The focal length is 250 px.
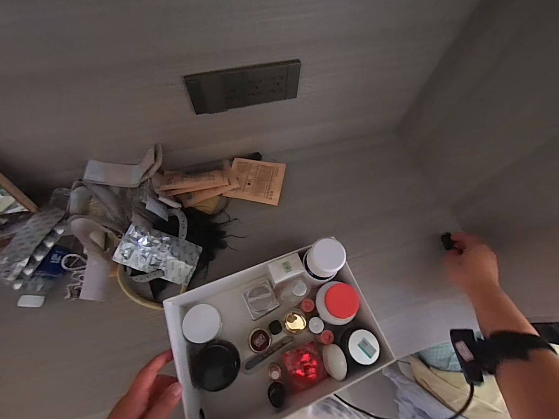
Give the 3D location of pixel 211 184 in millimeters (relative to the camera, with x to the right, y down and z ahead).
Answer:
(-143, -53, 532)

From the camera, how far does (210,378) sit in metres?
0.404

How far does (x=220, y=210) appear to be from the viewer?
558 millimetres

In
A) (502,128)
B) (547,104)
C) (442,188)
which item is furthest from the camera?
(442,188)

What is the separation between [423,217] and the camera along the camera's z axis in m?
0.567

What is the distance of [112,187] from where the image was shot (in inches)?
20.34

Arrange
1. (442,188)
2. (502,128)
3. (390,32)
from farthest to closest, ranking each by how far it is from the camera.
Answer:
(442,188)
(390,32)
(502,128)

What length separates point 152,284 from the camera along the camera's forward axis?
484mm

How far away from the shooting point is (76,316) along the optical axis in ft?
1.511

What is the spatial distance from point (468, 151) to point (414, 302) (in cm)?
31.6

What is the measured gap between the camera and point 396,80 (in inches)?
20.49

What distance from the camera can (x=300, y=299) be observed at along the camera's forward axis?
1.391 feet

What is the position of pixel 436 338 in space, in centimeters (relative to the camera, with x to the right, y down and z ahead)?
(30.2, 24.8, 48.7)

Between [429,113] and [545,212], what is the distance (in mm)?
261

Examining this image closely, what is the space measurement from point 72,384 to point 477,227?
32.38 inches

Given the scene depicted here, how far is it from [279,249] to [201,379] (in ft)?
0.941

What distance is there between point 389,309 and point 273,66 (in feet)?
1.713

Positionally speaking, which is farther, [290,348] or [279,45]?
[279,45]

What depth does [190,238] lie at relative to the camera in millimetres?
490

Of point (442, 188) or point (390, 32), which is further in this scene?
point (442, 188)

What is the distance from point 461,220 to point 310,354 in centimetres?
43.6

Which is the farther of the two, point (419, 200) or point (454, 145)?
point (419, 200)

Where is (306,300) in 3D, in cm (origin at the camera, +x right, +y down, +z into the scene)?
(4.7, 15.5, 43.0)
